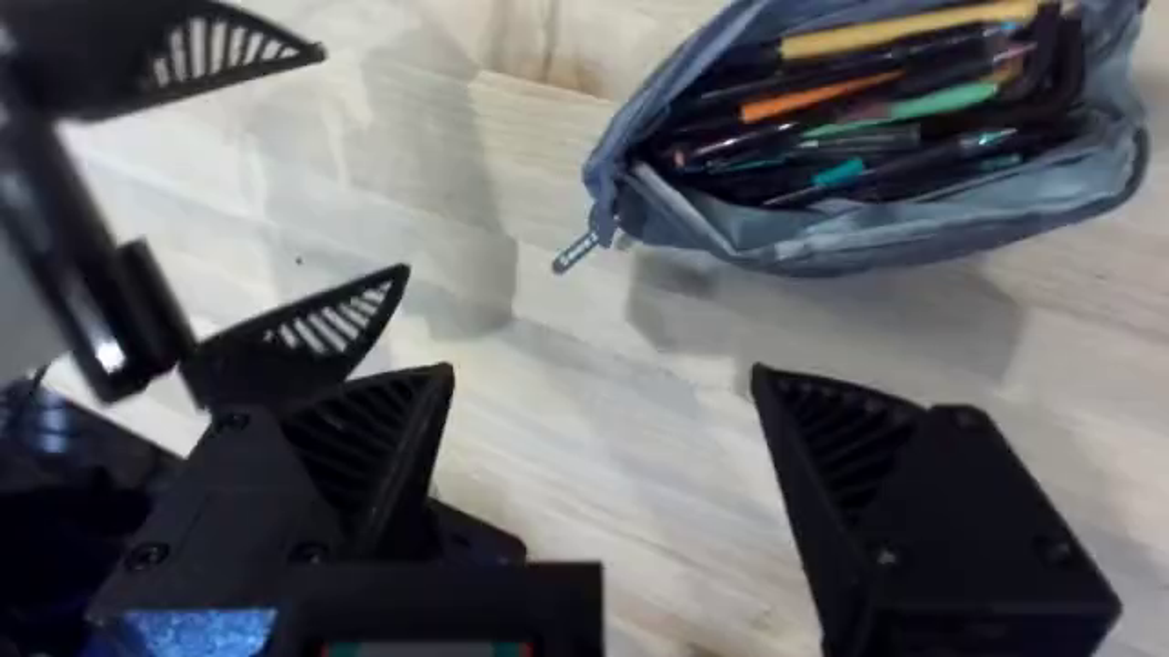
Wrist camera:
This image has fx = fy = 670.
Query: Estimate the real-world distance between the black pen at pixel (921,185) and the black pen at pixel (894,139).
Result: 0.9 inches
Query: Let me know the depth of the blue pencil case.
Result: 9.5 inches
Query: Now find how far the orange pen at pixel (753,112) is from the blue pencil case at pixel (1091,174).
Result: 5.1 inches
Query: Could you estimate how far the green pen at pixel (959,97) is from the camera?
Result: 10.8 inches
